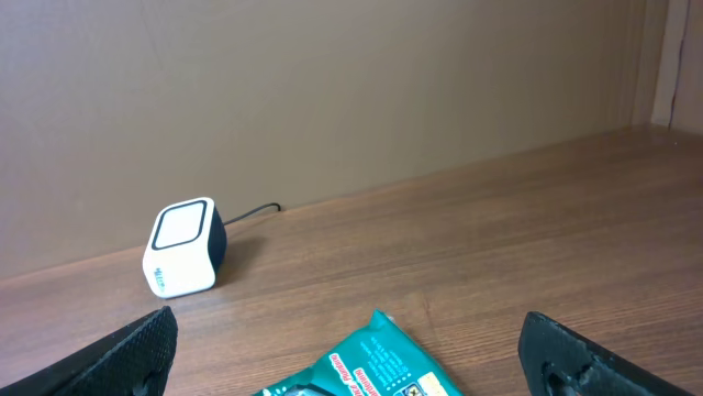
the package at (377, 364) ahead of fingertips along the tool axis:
12cm
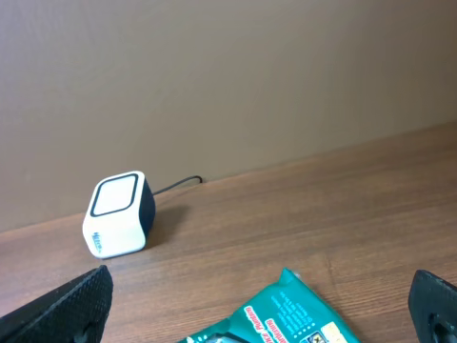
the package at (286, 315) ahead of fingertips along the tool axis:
12cm
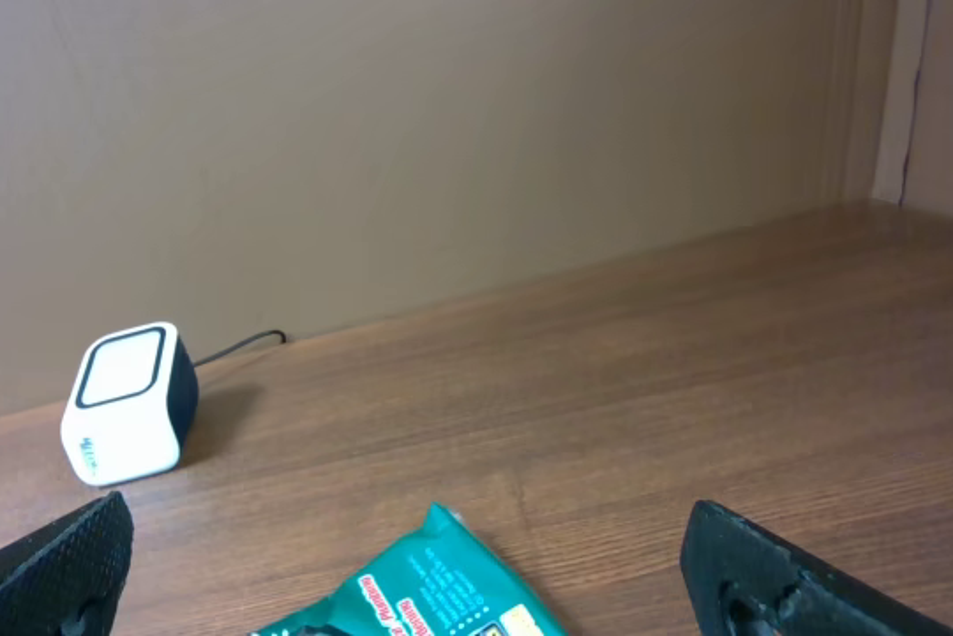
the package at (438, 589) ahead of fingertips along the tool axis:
12cm
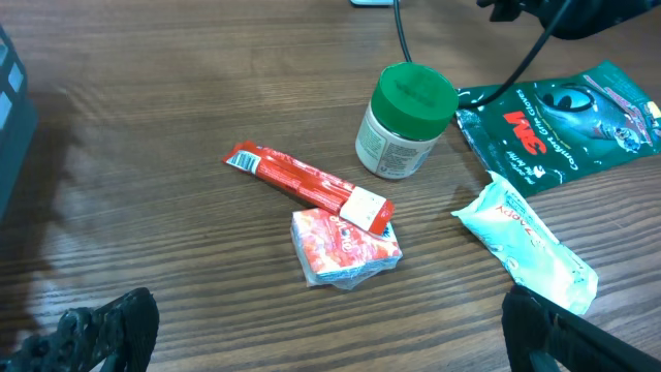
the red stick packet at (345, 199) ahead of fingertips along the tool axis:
15cm
